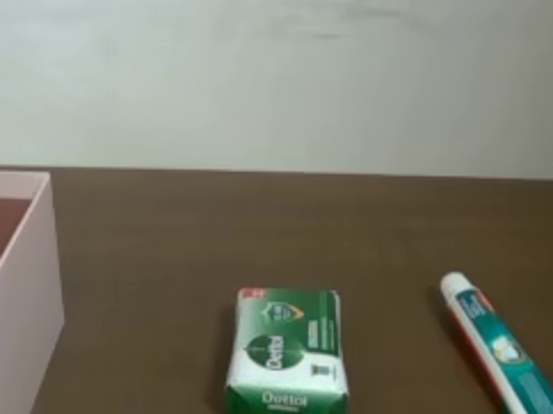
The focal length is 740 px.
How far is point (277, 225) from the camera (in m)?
0.544
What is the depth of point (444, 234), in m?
0.540
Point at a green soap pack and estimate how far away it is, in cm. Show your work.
Pixel: (289, 376)
Edge pixels: (231, 357), (341, 357)
Span in pixels = 341 - 231 = 110 px
Actual span ≈ 5.3 cm
Distance = focal length * actual span / span in pixels = 740 * 5.3 / 110 = 35.7 cm
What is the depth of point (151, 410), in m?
0.364
